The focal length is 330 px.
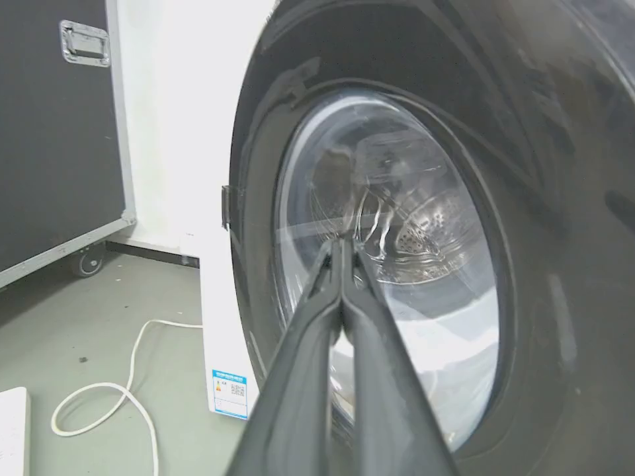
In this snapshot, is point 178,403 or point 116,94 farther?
point 116,94

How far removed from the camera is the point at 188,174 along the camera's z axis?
1124 mm

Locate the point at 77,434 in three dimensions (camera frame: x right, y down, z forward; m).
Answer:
(-0.458, 0.374, 0.643)

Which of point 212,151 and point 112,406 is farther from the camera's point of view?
point 112,406

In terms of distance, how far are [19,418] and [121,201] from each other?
0.71 meters

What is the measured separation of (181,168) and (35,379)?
0.68 meters

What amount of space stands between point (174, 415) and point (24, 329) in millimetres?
565

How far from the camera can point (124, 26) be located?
3.241 feet

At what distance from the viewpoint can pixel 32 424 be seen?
659mm

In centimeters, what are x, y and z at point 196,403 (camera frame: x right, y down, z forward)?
(-25.7, 35.3, 71.3)

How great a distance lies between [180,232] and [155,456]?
77.2 cm

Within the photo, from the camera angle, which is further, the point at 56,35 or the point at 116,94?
the point at 116,94

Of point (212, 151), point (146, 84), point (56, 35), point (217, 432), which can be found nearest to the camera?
point (212, 151)

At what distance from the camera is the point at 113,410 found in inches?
27.25

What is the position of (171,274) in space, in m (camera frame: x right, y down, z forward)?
(-0.522, 0.131, 1.214)

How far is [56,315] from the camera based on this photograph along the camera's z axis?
98.4cm

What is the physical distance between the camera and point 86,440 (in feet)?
2.07

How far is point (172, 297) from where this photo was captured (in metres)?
1.08

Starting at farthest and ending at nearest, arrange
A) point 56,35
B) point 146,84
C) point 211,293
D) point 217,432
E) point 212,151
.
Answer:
point 146,84 → point 56,35 → point 217,432 → point 211,293 → point 212,151

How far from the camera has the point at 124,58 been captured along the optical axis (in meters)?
1.03

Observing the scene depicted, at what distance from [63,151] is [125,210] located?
0.961 ft

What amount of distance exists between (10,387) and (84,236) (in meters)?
0.47

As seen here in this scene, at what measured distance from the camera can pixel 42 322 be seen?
951mm
